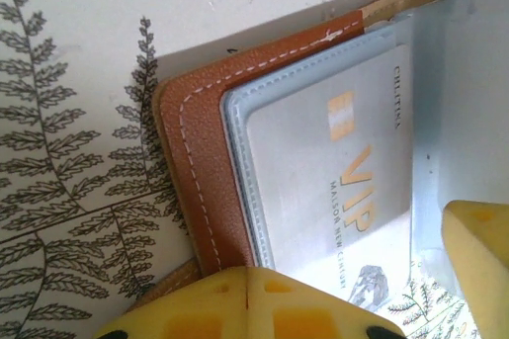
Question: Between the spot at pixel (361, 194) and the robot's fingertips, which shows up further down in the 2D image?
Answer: The robot's fingertips

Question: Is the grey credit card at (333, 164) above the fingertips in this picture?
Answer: Yes

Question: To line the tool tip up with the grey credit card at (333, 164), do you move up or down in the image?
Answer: Up

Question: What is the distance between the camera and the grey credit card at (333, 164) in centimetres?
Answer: Around 9.7 cm

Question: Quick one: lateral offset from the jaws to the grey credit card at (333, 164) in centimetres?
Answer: 2.2 cm right

